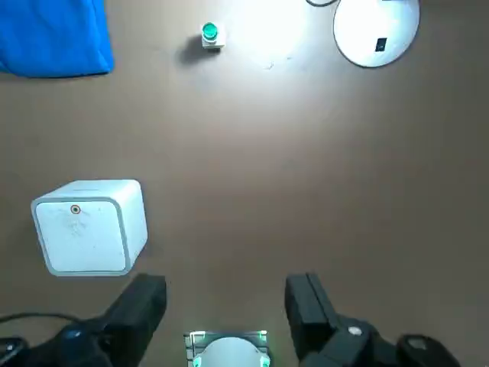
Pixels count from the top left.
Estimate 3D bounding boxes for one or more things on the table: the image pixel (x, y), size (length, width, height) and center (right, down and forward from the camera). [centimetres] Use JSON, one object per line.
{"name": "white box", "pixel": [85, 228], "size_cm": [15.1, 14.8, 12.3], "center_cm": [-26.9, 7.0, 54.9]}

